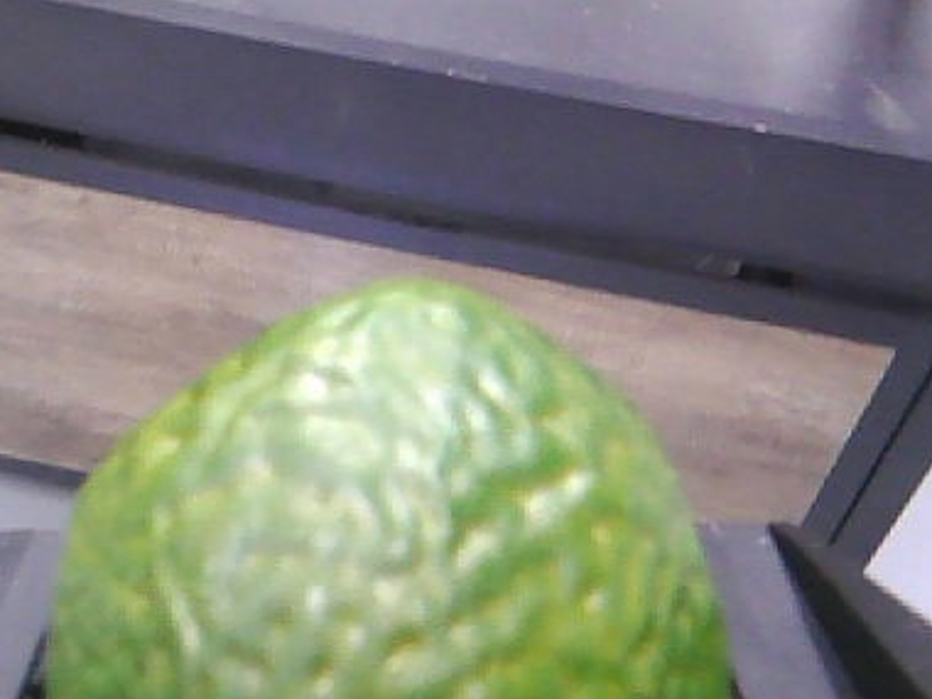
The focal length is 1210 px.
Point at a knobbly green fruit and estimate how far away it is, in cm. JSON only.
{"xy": [386, 663], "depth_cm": 8.1}
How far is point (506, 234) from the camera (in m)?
0.97
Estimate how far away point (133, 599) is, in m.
0.09
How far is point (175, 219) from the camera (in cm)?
103.5
